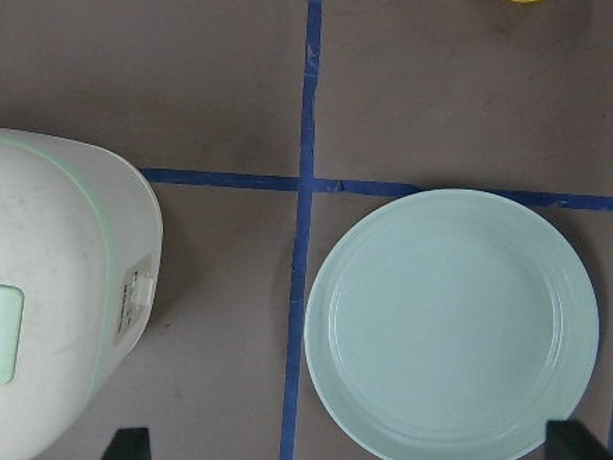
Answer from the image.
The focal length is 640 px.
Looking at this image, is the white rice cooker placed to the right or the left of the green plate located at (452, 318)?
Left
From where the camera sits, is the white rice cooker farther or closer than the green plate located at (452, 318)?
Closer
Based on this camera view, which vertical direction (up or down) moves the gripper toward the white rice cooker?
Up
